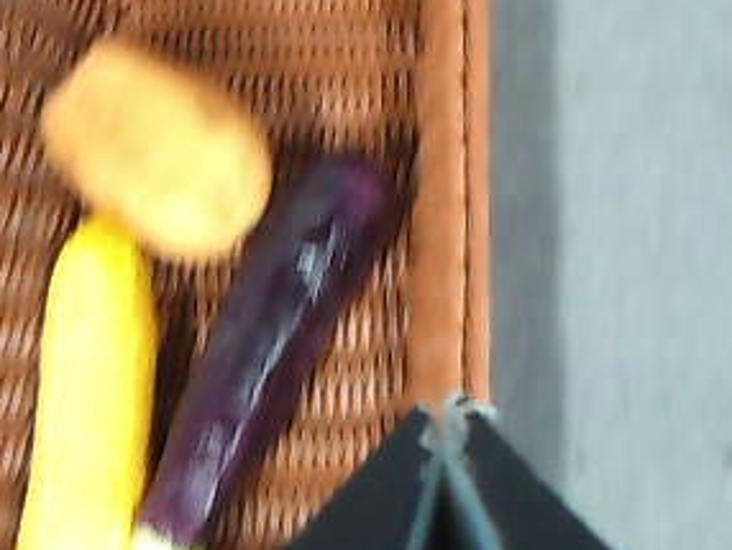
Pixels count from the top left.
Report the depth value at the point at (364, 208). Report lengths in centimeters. Approximately 39.4cm.
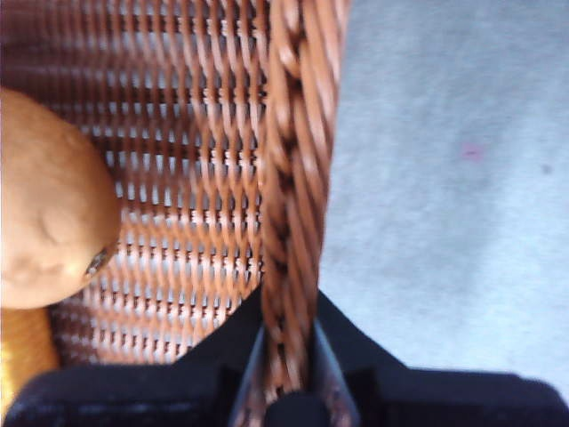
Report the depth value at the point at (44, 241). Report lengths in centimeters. Approximately 14.0cm.
